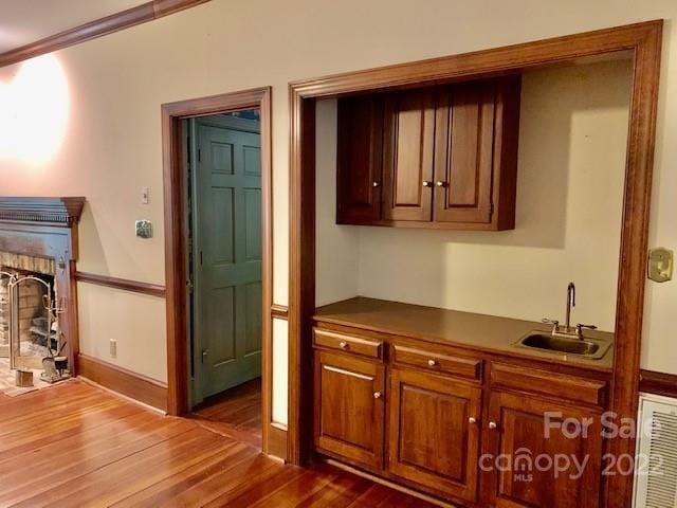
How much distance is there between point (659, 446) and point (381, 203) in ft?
5.50

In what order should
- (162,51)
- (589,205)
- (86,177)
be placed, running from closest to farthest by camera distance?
(589,205), (162,51), (86,177)

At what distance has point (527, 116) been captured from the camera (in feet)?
8.66

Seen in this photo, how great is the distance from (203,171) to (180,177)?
244 mm

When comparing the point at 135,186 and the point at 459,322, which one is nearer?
the point at 459,322

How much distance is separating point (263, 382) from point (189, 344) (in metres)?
0.83

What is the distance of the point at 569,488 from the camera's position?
2.09m

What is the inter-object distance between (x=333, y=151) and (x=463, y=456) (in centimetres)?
175

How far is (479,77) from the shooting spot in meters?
2.22

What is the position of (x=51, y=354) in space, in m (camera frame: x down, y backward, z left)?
(0.85, -4.43, 2.46)

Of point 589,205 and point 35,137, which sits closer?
point 589,205

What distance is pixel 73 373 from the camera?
168 inches

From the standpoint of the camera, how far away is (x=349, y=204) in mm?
3004

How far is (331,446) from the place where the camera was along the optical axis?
112 inches

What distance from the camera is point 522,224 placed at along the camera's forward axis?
2691 mm

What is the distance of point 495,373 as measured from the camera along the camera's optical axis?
2.25 meters

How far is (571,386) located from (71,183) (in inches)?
152

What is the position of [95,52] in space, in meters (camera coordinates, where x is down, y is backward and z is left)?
(-1.48, -3.79, 1.78)

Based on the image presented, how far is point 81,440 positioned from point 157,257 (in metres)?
1.23

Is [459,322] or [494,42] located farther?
[459,322]

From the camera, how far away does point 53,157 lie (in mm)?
4289

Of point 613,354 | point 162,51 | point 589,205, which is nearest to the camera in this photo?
point 613,354

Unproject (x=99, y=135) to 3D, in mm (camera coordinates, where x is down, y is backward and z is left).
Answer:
(-877, -3854, 1774)
